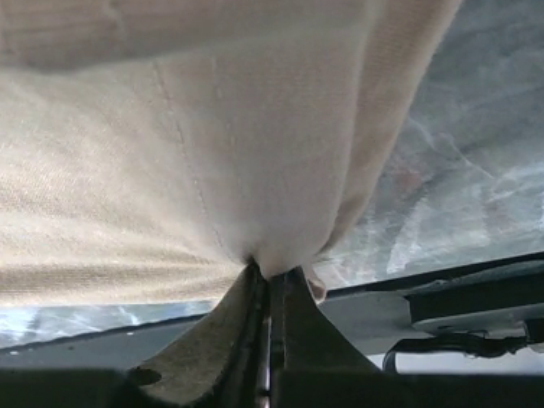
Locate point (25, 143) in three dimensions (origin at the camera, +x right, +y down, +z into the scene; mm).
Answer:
(-38, -9, 89)

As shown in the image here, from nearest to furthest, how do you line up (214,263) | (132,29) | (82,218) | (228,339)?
(132,29) → (228,339) → (82,218) → (214,263)

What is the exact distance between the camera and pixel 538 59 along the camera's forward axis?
74mm

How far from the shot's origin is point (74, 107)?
0.081 meters

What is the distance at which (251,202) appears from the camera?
0.350 feet

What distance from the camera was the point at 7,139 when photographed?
8.7cm

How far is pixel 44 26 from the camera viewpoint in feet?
0.209

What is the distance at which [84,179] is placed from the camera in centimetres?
9.9

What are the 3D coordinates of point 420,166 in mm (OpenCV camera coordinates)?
(27, -7, 103)

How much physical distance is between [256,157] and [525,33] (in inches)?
1.73

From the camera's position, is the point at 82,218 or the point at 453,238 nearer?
the point at 82,218

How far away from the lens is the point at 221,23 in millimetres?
64

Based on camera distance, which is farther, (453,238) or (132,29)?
(453,238)

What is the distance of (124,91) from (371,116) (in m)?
0.036

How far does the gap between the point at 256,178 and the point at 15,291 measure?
0.267 feet

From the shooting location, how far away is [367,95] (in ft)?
0.264

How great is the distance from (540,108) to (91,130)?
0.225ft

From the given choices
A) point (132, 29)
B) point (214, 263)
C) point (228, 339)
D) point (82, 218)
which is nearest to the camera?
point (132, 29)

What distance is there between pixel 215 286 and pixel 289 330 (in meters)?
0.067

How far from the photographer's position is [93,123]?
0.084m

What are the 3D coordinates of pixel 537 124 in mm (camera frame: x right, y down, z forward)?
(43, -13, 91)

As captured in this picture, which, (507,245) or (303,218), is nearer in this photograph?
(303,218)

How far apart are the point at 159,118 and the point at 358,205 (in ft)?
0.164
